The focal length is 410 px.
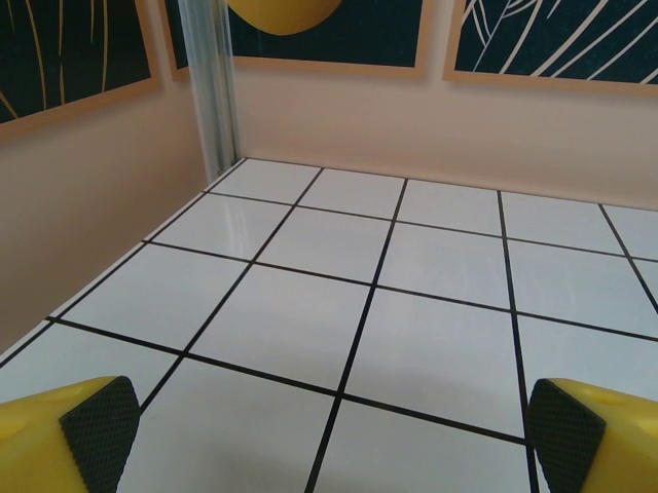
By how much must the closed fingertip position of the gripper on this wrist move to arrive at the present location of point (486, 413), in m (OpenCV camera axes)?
(0.085, 0.055, 0.125)

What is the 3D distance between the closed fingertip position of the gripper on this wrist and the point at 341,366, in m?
0.156

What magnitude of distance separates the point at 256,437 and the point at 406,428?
3.07 inches

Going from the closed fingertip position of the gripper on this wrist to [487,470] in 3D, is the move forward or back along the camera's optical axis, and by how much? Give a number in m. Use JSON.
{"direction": "forward", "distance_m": 0.100}

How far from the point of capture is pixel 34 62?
11.48 inches

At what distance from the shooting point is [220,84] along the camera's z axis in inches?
18.87

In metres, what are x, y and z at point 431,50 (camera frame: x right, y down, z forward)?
(0.108, -0.205, 0.418)

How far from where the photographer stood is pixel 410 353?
254mm

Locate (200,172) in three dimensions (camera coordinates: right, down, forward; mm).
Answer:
(-156, -95, 502)

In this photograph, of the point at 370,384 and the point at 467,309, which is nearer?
the point at 370,384

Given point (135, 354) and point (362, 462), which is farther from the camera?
point (135, 354)

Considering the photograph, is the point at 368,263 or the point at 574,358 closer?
the point at 574,358

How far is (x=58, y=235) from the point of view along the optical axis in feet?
1.046

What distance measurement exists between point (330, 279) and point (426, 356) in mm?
96

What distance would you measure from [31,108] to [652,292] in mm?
480

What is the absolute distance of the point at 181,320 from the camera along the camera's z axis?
0.276m

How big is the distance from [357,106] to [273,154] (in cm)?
12.7

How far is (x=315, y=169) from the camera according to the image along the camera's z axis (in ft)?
1.601

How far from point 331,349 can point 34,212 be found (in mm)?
241

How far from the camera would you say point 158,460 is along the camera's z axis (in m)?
0.196

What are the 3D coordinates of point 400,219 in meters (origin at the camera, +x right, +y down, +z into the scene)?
(0.070, -0.028, 0.391)

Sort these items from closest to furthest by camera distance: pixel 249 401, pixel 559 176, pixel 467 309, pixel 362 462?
pixel 362 462, pixel 249 401, pixel 467 309, pixel 559 176

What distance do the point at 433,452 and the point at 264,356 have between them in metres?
0.110

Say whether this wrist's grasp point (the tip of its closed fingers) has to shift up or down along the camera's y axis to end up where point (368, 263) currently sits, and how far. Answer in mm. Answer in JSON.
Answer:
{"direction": "up", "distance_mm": 22}

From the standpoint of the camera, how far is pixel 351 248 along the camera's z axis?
351 millimetres

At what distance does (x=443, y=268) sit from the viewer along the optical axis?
32.7 cm

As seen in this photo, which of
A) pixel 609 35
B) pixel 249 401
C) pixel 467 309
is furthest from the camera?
pixel 609 35
